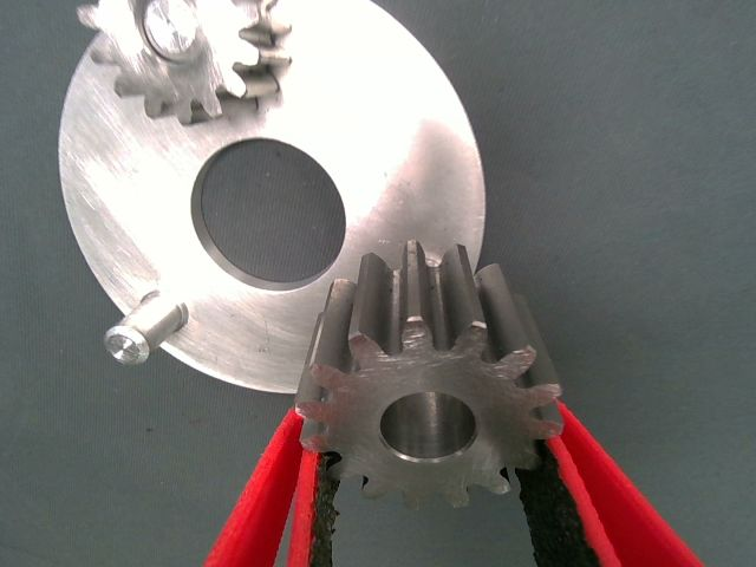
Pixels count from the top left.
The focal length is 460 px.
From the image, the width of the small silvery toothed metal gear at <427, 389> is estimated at 40 mm.
